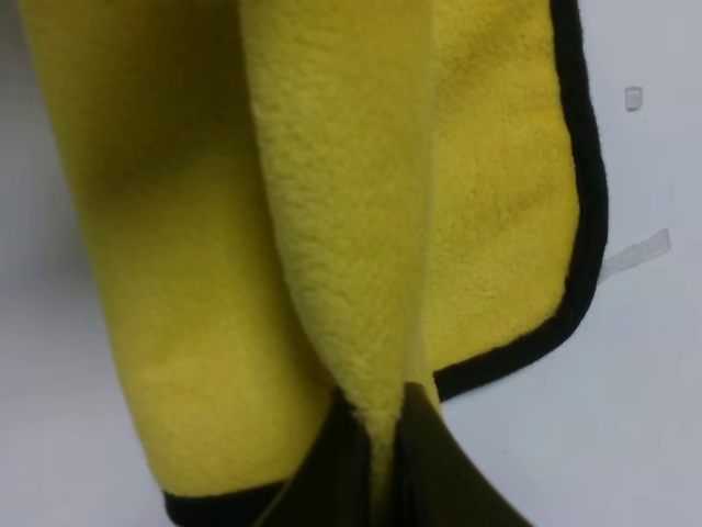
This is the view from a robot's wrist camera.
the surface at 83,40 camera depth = 15 centimetres
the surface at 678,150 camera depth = 21 centimetres
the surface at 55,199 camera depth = 18 centimetres
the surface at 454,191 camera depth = 19 centimetres
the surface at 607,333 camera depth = 22 centimetres
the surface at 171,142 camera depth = 16 centimetres
